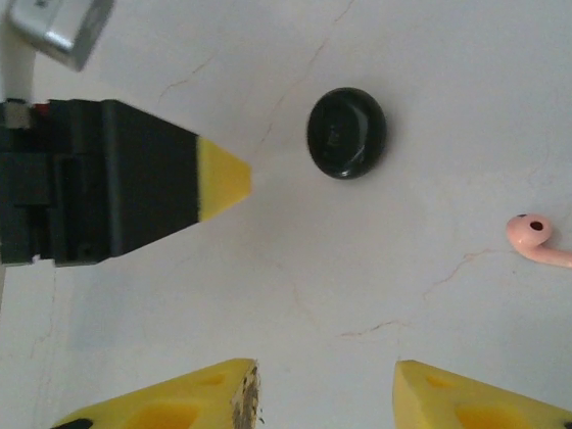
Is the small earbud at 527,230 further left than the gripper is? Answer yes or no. No
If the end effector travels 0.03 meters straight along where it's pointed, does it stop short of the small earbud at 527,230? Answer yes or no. Yes
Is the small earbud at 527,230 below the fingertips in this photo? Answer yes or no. No
